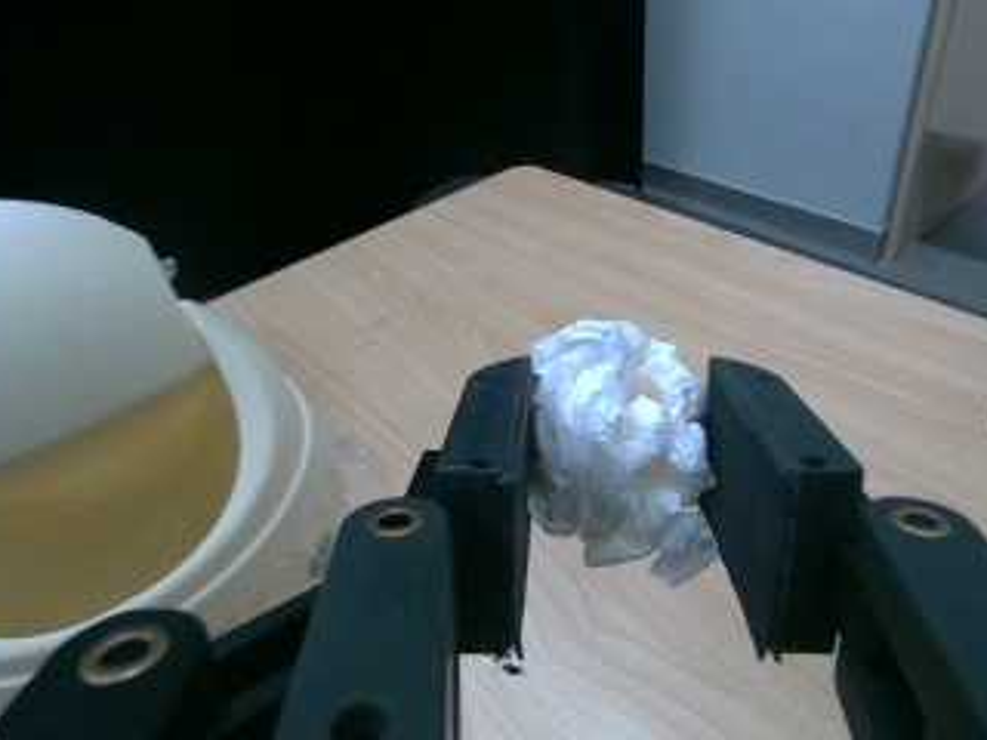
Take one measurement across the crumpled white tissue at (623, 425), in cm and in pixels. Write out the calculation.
Physical size ≈ 3.7 cm
Endpoints: (623, 322), (623, 562)
Apparent size = 562 - 322 = 240 px
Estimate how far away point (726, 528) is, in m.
0.092
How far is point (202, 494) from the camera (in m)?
0.193
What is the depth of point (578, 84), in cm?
156.8
